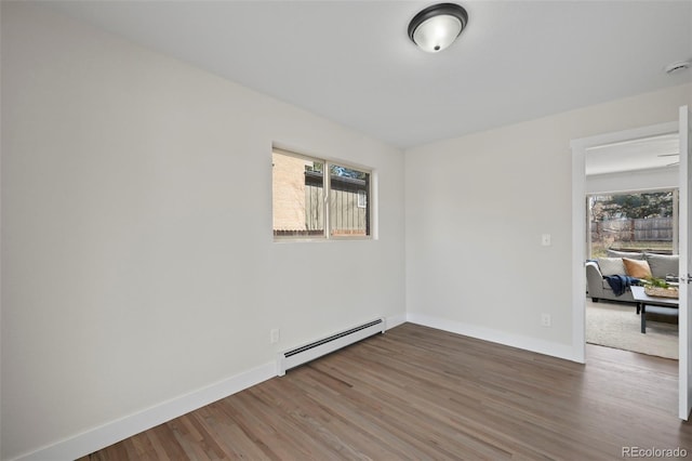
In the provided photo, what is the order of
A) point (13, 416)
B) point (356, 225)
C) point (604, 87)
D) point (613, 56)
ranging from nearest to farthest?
point (13, 416) < point (613, 56) < point (604, 87) < point (356, 225)

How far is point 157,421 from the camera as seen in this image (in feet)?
6.16

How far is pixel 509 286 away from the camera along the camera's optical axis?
3223mm

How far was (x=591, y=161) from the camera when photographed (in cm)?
514

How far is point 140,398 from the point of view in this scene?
183 centimetres

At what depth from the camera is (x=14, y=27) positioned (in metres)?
1.47

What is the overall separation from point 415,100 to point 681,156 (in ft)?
6.15

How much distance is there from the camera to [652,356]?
283 centimetres

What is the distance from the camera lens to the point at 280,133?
8.57ft

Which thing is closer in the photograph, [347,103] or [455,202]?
[347,103]

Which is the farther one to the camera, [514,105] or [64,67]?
[514,105]

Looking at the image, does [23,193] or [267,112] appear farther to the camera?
[267,112]

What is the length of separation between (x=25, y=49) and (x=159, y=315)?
5.23 feet

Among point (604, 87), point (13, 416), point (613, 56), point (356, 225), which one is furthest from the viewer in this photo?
point (356, 225)

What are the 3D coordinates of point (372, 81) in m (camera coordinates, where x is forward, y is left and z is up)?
(2.29, -0.21, 1.17)

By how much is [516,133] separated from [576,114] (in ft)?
1.71

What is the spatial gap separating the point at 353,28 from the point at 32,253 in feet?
6.91

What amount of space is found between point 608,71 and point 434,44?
4.85ft

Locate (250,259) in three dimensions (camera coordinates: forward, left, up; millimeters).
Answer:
(2385, 782, -234)

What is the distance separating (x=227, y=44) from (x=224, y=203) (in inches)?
41.8

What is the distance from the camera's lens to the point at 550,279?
2959mm

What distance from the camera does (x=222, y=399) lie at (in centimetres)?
217

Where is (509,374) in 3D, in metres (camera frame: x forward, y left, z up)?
(2.53, -1.42, -1.25)
